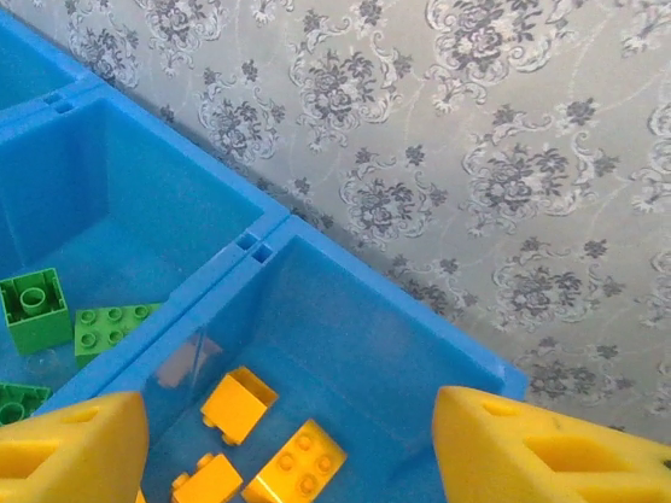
Taken left-right from the claw, the small orange-yellow plastic brick @ (200, 493) is located 44 mm left.
The separation between the fingertips and the orange-yellow lego @ (289, 484) measures 198 mm.
Only counting the approach direction, the small orange-yellow plastic brick @ (200, 493) is forward of the fingertip plane by 90 mm.
The blue bin @ (355, 357) is located 206 mm from the end effector's fingertips.
